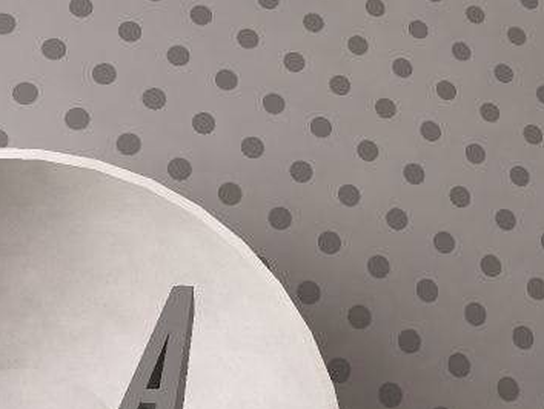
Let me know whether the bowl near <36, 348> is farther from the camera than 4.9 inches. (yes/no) Yes
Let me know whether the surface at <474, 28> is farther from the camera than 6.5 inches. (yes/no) Yes
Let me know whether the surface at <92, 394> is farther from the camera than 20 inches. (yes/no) No
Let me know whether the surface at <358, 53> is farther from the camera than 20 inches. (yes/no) No
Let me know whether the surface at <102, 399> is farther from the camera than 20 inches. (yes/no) No
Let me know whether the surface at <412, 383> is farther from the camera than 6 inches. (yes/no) Yes
